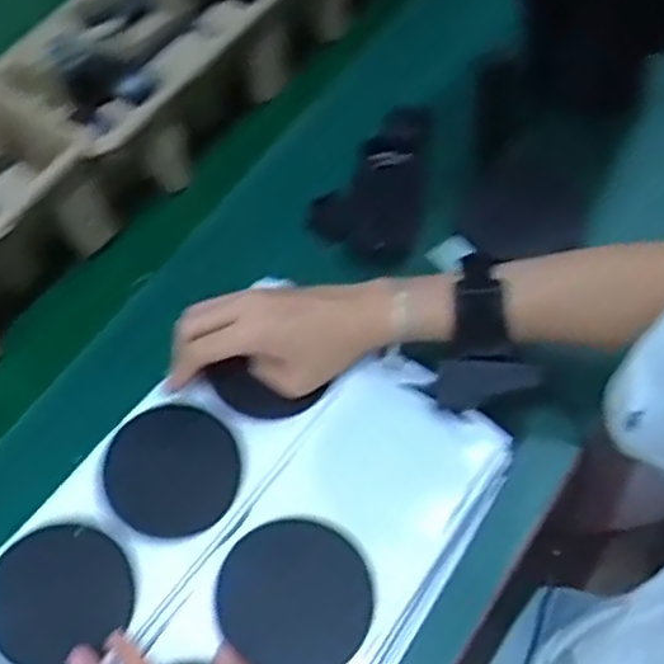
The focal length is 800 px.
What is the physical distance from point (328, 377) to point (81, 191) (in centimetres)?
25.0

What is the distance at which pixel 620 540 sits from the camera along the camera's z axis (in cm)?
111.5

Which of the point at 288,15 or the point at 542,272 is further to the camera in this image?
the point at 288,15

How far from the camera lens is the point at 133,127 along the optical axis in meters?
0.586

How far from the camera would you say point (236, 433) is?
53.7 centimetres

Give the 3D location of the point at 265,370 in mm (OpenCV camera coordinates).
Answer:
(-44, 25, 527)

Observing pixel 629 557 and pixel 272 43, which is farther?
pixel 629 557

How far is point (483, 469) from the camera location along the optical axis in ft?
1.685

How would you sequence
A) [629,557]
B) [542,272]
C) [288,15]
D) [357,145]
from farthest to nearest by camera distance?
[629,557]
[288,15]
[357,145]
[542,272]

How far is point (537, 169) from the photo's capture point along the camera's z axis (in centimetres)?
75.9

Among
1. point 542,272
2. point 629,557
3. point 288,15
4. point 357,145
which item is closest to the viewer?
point 542,272

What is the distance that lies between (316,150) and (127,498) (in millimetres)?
323

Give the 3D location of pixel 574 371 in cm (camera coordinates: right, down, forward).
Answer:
(15.6, 2.5, 51.1)

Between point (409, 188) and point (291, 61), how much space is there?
16.9 centimetres

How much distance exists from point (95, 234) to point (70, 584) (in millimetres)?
294

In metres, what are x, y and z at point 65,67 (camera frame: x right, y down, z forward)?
(-0.215, -0.213, 0.649)

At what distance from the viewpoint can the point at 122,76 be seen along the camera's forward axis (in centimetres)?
62.4

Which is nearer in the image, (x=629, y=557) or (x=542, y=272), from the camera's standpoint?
(x=542, y=272)

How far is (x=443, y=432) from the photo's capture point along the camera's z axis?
1.711ft

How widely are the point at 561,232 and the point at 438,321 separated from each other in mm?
373

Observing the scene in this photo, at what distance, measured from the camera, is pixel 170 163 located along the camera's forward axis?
0.655m

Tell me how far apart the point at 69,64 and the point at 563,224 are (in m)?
0.492

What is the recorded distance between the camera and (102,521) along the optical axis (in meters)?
0.510
